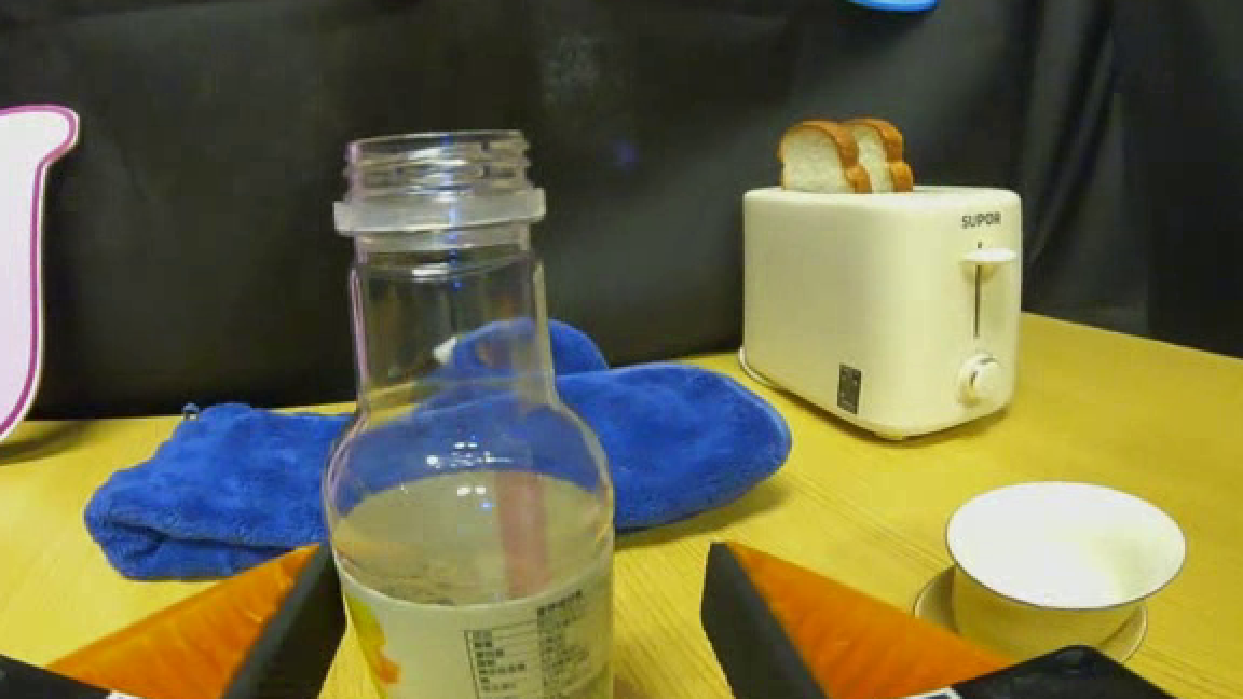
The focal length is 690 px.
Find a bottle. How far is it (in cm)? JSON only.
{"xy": [465, 471], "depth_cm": 11.7}
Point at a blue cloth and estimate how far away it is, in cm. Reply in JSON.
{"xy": [214, 503], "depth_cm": 26.7}
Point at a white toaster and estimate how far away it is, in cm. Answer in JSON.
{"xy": [885, 272], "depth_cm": 34.1}
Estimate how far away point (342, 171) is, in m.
0.488
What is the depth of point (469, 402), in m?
0.125
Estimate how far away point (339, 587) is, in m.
0.137
